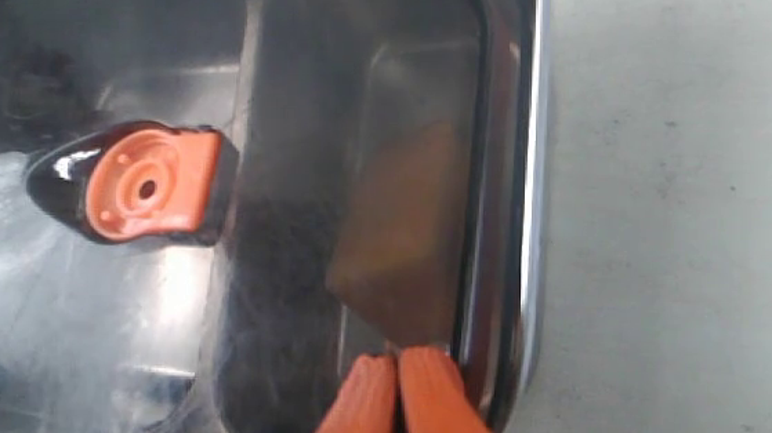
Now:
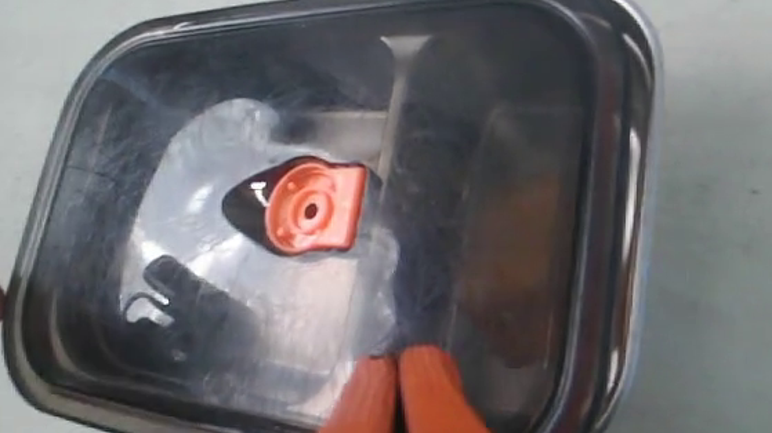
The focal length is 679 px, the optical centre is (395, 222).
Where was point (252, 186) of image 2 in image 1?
[63, 159]
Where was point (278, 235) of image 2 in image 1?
[102, 219]
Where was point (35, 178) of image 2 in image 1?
out of view
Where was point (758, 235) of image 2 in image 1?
[678, 175]
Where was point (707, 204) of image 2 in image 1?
[620, 143]
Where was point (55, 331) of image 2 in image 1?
out of view
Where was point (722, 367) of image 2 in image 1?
[643, 331]
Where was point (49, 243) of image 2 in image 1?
out of view
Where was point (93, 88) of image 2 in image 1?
out of view
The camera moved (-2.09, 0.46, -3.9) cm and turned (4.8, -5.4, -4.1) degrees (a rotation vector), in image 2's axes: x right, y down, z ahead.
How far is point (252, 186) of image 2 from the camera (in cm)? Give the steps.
Match in image 1: (63, 159)
Lens distortion: small
Without the rotation = (63, 159) rotated by (-4.8, 5.4, 4.1) degrees = (144, 197)
Disparity in x = 144 - 252 = -108 px
Pixels from centre = 144 - 395 = -251 px
Depth = (focal length × move right - pixels from centre × move ahead) / disparity = (679 × (-2.09) - (-251) × (-3.9)) / (-108) = (-1419.11 - 978.9) / (-108) = -2398.01 / (-108) = 22.2 cm
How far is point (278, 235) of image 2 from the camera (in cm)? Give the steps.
Match in image 1: (102, 219)
Lens distortion: small
Without the rotation = (102, 219) rotated by (-4.8, 5.4, 4.1) degrees = (174, 257)
Disparity in x = 174 - 278 = -104 px
Pixels from centre = 174 - 395 = -221 px
Depth = (focal length × move right - pixels from centre × move ahead) / disparity = (679 × (-2.09) - (-221) × (-3.9)) / (-104) = (-1419.11 - 861.9) / (-104) = -2281.01 / (-104) = 21.9 cm
